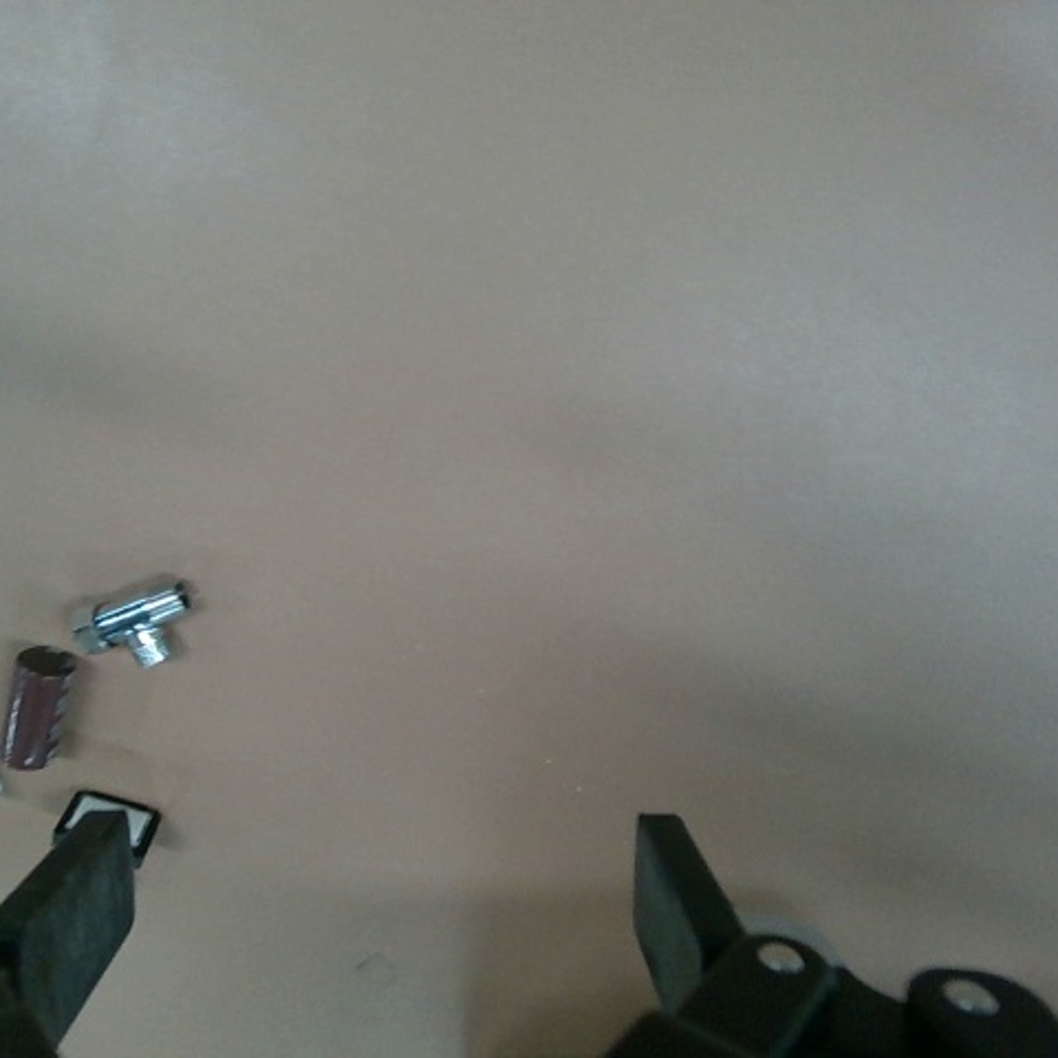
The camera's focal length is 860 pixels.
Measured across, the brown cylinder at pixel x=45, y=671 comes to 27mm.
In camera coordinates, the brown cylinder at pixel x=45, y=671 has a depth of 443mm.
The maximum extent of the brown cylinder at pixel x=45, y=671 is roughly 66mm.
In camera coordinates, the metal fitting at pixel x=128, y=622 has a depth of 437mm.
